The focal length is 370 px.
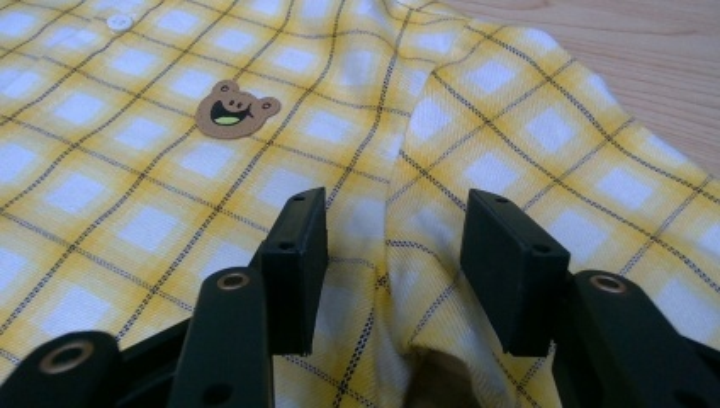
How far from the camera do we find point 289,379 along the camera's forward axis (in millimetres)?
84

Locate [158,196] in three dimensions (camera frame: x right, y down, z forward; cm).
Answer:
(-6.8, -0.3, 12.5)

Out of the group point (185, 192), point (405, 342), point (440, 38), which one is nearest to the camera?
point (405, 342)

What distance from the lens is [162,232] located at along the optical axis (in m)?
0.118

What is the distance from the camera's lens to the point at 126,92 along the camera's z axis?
0.150m

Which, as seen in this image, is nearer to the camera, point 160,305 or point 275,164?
point 160,305

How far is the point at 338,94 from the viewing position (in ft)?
0.485

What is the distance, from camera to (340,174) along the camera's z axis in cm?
11.4

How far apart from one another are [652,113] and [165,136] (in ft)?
0.618

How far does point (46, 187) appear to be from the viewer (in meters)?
0.126

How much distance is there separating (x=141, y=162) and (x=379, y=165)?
86 mm

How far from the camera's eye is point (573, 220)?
0.104 meters

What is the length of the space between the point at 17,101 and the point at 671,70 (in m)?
0.267

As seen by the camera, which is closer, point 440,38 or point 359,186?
point 359,186

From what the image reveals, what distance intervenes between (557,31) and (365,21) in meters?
0.090

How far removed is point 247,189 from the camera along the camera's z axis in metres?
0.117

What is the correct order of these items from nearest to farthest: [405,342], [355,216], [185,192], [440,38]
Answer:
[405,342] < [355,216] < [185,192] < [440,38]

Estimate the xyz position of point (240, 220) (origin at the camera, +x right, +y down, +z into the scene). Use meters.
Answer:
(-0.035, 0.004, 0.108)

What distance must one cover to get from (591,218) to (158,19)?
0.195m

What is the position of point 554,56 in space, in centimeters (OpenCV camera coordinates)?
(7.7, -5.8, 14.3)

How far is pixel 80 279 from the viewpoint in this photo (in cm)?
11.0

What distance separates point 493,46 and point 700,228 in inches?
3.68

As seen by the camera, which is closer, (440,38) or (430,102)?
(430,102)
